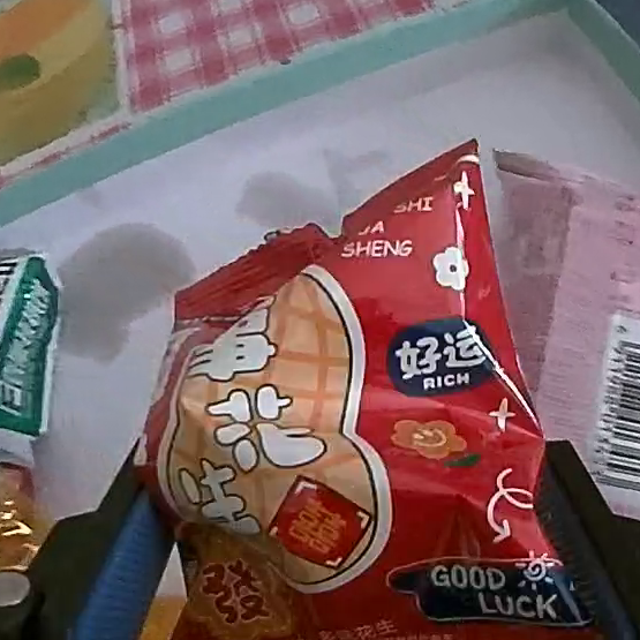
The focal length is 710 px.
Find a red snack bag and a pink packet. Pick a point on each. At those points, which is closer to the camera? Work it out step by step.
Red snack bag: pixel (343, 442), depth ≈ 9.3 cm
Pink packet: pixel (599, 265), depth ≈ 15.7 cm
Comparison: 9.3 < 15.7
Answer: red snack bag
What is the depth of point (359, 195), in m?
0.22
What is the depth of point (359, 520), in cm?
8.9
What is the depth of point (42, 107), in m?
0.28
